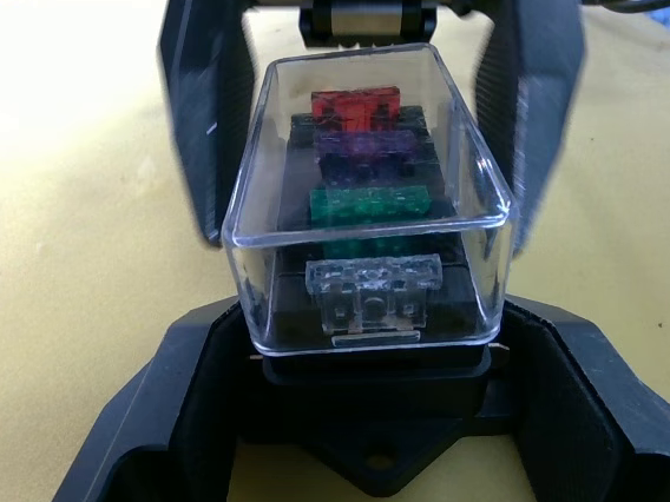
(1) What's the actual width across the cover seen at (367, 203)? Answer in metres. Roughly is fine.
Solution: 0.04 m.
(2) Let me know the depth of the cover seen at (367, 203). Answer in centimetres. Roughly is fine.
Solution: 7 cm.
